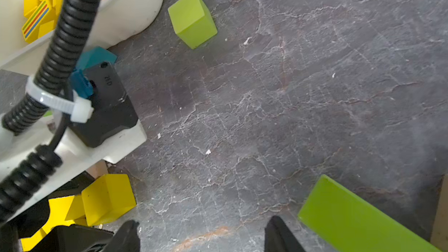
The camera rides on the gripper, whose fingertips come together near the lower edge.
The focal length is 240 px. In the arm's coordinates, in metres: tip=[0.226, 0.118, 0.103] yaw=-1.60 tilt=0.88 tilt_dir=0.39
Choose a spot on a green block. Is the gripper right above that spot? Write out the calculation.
Green block: pixel (191, 18)
Spot straight below the gripper: (259, 215)
Error right in the image ≈ -0.038 m
Error up in the image ≈ 0.146 m
Image right, in the arm's axes = (cos(yaw), sin(yaw)) = (cos(-1.60), sin(-1.60)) = (-0.029, -1.000)
Image up, in the arm's axes = (-sin(yaw), cos(yaw)) = (1.000, -0.029)
Move = error right × image right + error up × image up = -0.038 × (-0.029, -1.000) + 0.146 × (1.000, -0.029) = (0.147, 0.034) m
New position = tip + move = (0.226, 0.118) + (0.147, 0.034) = (0.373, 0.152) m
Distance to move = √(0.147² + 0.034²) = 0.151 m
Lined up (within 0.02 m)? 0.151 ≥ 0.02, so no
